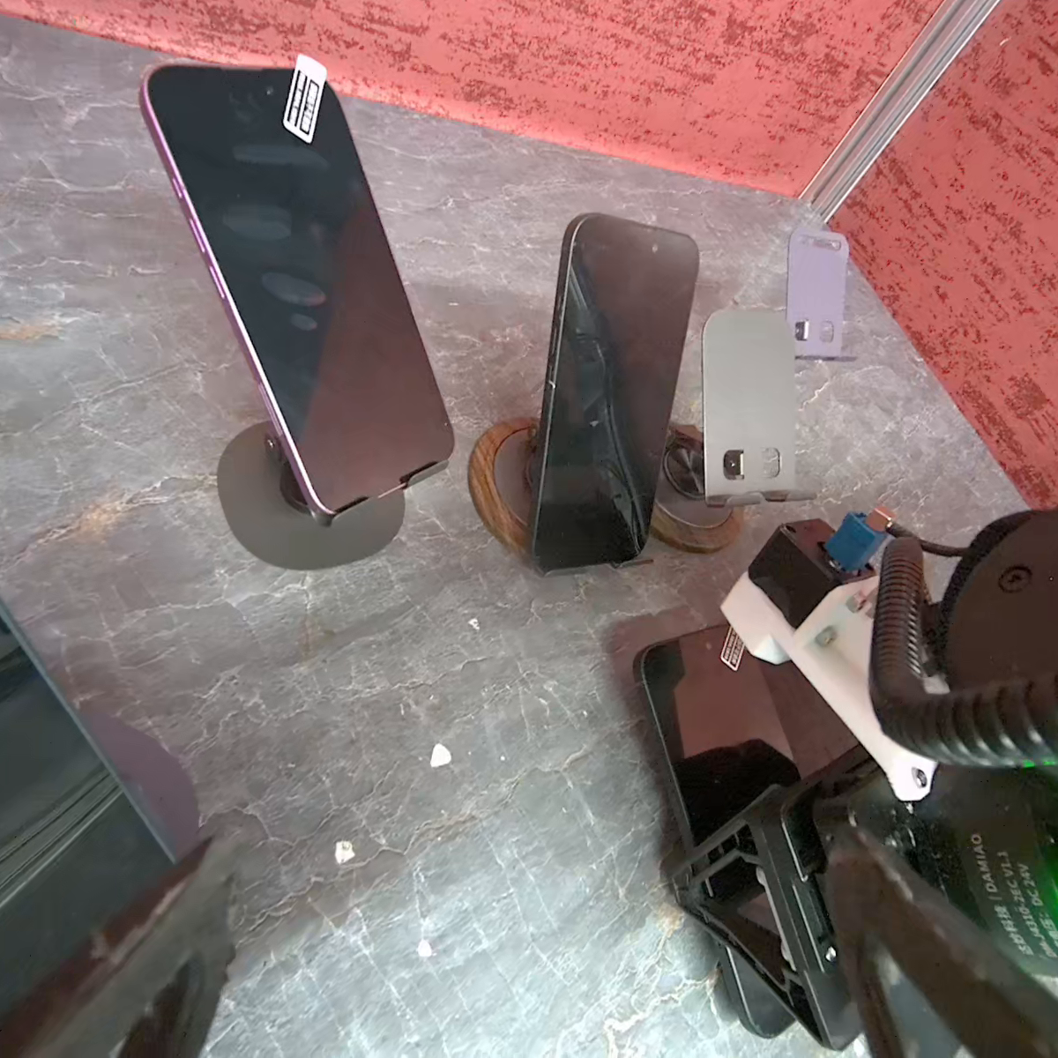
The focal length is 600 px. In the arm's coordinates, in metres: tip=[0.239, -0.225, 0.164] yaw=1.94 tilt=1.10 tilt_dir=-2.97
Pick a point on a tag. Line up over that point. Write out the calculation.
Tag: at (307, 71)
Spot straight below the gripper: (368, 924)
Offset right in the picture ~ -0.080 m
Offset up in the picture ~ 0.242 m
Picture right, in the arm's axes = (cos(yaw), sin(yaw)) = (cos(1.94), sin(1.94)) = (-0.361, 0.933)
Picture up, in the arm's axes = (-sin(yaw), cos(yaw)) = (-0.933, -0.361)
Move = offset right * picture right + offset up * picture up = -0.080 * (-0.361, 0.933) + 0.242 * (-0.933, -0.361) = (-0.197, -0.162) m
New position = tip + move = (0.239, -0.225) + (-0.197, -0.162) = (0.042, -0.387) m
Distance to move = sqrt((-0.197)**2 + (-0.162)**2) = 0.255 m
Lined up to begin with (within 0.02 m)? 0.255 >= 0.02, so no
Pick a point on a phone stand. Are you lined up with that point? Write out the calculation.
Phone stand: at (278, 531)
Spot straight below the gripper: (368, 924)
Offset right in the picture ~ -0.061 m
Offset up in the picture ~ 0.141 m
Picture right, in the arm's axes = (cos(yaw), sin(yaw)) = (cos(1.94), sin(1.94)) = (-0.361, 0.933)
Picture up, in the arm's axes = (-sin(yaw), cos(yaw)) = (-0.933, -0.361)
Move = offset right * picture right + offset up * picture up = -0.061 * (-0.361, 0.933) + 0.141 * (-0.933, -0.361) = (-0.110, -0.108) m
New position = tip + move = (0.239, -0.225) + (-0.110, -0.108) = (0.129, -0.333) m
Distance to move = sqrt((-0.110)**2 + (-0.108)**2) = 0.154 m
Lined up (within 0.02 m)? 0.154 >= 0.02, so no
